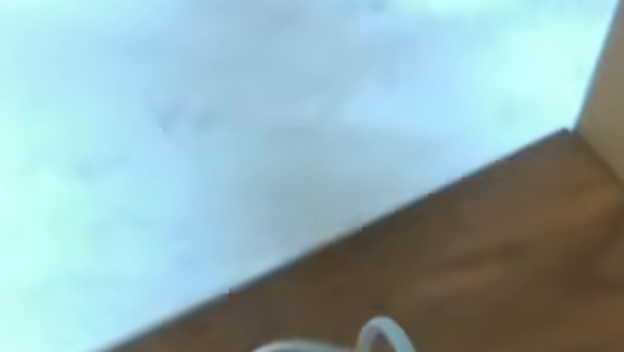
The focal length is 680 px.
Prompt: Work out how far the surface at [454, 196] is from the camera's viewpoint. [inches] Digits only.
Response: 16.3

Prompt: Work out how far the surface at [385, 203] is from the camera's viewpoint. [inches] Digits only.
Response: 15.8

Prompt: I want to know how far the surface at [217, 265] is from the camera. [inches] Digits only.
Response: 14.3

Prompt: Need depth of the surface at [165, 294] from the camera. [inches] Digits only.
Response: 14.1

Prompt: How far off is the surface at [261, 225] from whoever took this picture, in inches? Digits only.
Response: 14.1

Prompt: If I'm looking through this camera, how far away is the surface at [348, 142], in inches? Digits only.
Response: 13.5

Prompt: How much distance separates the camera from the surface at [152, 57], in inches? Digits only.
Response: 9.9

